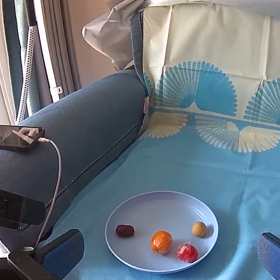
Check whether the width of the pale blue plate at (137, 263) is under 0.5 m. yep
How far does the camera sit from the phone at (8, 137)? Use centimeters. 46 cm
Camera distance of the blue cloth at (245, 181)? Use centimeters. 59 cm
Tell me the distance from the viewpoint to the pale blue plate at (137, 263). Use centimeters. 41 cm
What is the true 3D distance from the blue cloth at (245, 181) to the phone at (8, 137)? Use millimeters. 514 mm
